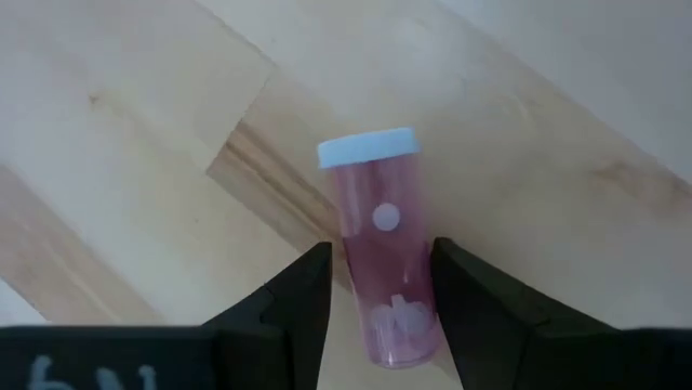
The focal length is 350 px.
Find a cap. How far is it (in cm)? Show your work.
Location: (368, 148)
Edges: (318, 155), (416, 138)
Size in pixels = sqrt((416 - 318)**2 + (155 - 138)**2) = 99 px
Actual size ~ 2.6 cm
Distance from the camera = focal length * actual size / size in pixels = 350 * 2.6 / 99 = 9.2 cm
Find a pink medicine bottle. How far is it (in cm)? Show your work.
Location: (384, 272)
Edges: (365, 132), (401, 367)
Size in pixels = sqrt((401 - 365)**2 + (367 - 132)**2) = 238 px
Actual size ~ 6.6 cm
Distance from the camera = focal length * actual size / size in pixels = 350 * 6.6 / 238 = 9.7 cm
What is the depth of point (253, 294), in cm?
7.0
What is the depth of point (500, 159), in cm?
9.7
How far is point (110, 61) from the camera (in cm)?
11.7
